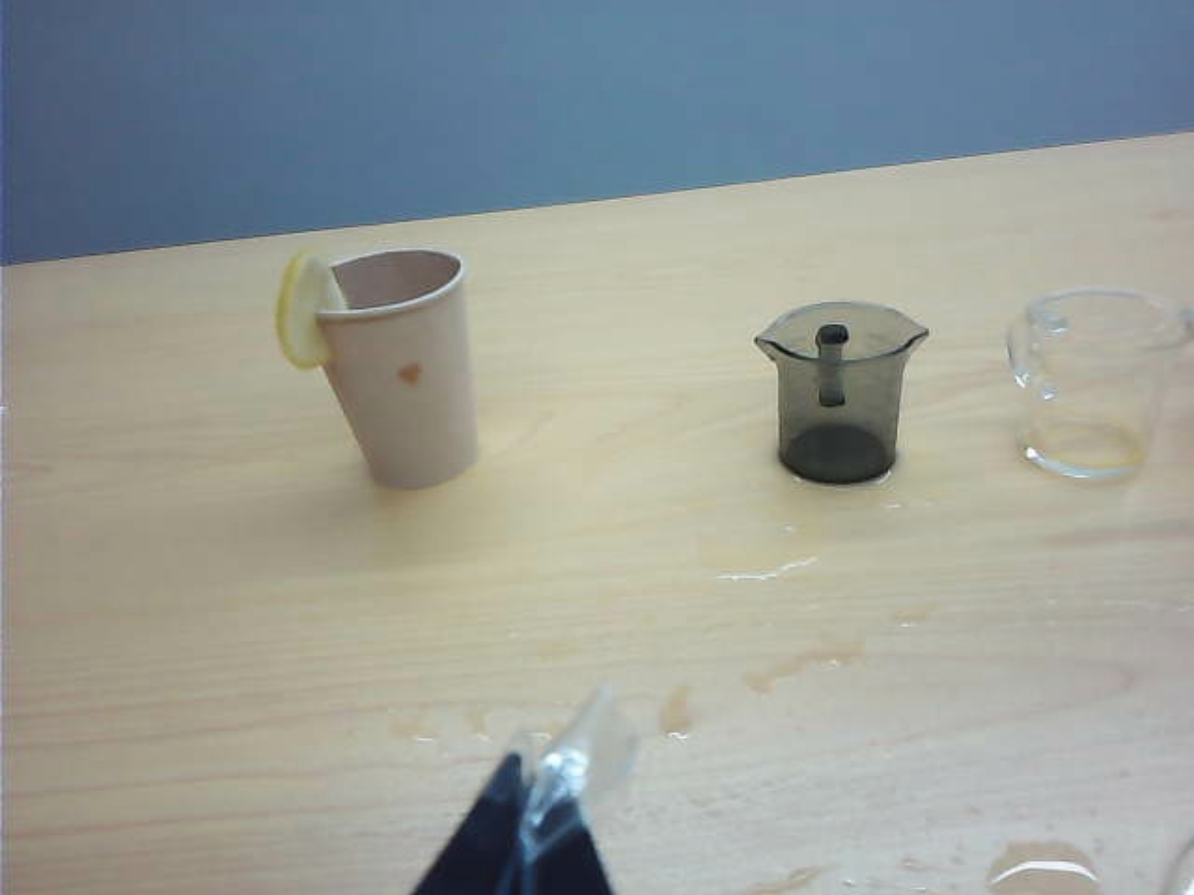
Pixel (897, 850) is 0cm above the table.
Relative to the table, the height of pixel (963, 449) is 0cm.
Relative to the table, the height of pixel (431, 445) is 2cm.
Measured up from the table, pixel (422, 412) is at 4cm.
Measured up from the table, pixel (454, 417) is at 3cm.
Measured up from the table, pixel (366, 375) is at 6cm.
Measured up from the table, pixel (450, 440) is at 2cm.
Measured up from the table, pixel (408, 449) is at 2cm.
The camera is 22cm above the table.
